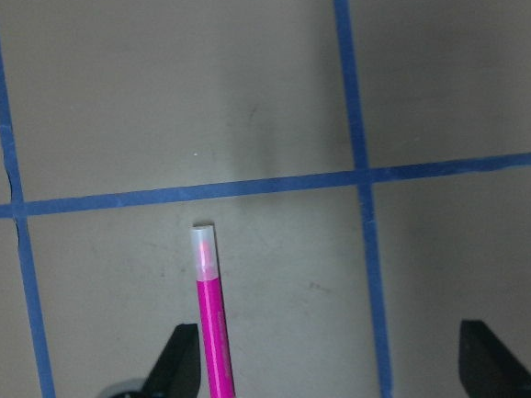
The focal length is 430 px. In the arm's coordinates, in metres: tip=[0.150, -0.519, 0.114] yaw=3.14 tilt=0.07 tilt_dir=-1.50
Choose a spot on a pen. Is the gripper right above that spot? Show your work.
Pen: at (214, 333)
Going straight down, the gripper lands at: (314, 255)
Offset right in the image ≈ -0.069 m
Offset up in the image ≈ -0.050 m
Image right, in the arm's axes = (cos(yaw), sin(yaw)) = (cos(3.14), sin(3.14)) = (-1.000, 0.002)
Image up, in the arm's axes = (-sin(yaw), cos(yaw)) = (-0.002, -1.000)
Move = offset right × image right + offset up × image up = -0.069 × (-1.000, 0.002) + (-0.050) × (-0.002, -1.000) = (0.069, 0.050) m
Target = tip + move = (0.150, -0.519) + (0.069, 0.050) = (0.219, -0.469) m
Distance to move = √(0.069² + 0.050²) = 0.085 m
Lined up (within 0.02 m)? 0.085 ≥ 0.02, so no
